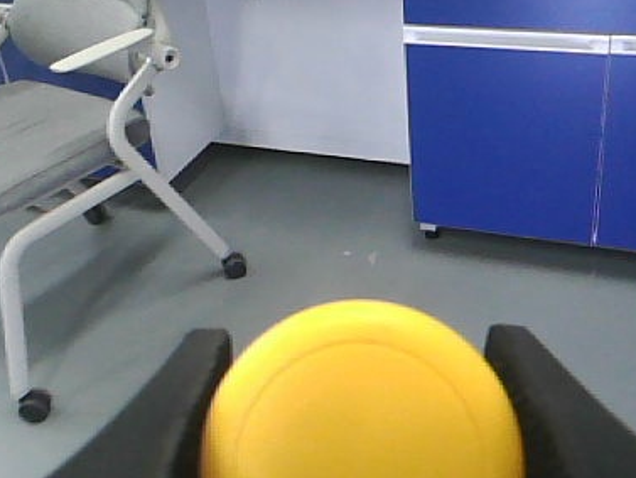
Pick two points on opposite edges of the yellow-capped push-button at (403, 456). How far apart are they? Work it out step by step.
Actual size ≈ 3.6 cm
Edge pixels: (203, 456), (523, 456)
Size in the image = 523 - 203 = 320 px
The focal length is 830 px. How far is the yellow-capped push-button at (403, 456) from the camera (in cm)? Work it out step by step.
Distance from the camera = focal length · actual size / size in the image = 830 · 3.6 / 320 = 9.3 cm
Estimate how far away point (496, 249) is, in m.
1.916
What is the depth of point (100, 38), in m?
1.682
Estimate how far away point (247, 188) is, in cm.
226.0
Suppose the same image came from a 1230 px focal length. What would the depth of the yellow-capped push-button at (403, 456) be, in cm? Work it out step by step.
Distance from the camera = focal length · actual size / size in the image = 1230 · 3.6 / 320 = 13.8 cm
